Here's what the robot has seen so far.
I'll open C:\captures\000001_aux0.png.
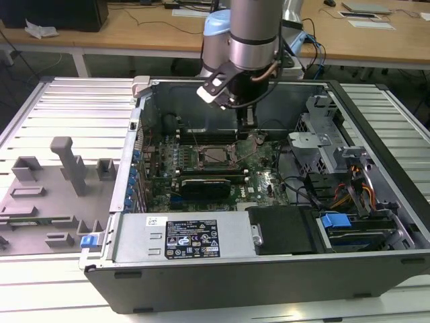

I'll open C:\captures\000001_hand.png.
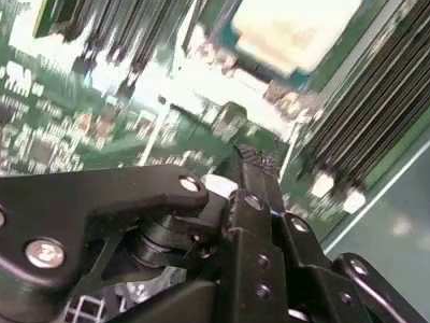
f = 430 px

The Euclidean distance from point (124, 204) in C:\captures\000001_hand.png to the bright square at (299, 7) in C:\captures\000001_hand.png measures 12.5 cm.
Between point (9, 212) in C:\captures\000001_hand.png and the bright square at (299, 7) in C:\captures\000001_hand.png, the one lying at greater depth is the bright square at (299, 7) in C:\captures\000001_hand.png.
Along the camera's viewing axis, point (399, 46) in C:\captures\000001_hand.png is 19.3 cm out.
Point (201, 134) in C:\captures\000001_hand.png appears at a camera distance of 21.6 cm.
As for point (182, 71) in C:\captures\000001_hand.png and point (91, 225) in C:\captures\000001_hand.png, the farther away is point (182, 71) in C:\captures\000001_hand.png.
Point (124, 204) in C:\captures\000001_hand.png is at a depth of 9.2 cm.
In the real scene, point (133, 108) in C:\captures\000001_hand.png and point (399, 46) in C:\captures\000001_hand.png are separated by 12.5 cm, point to point.
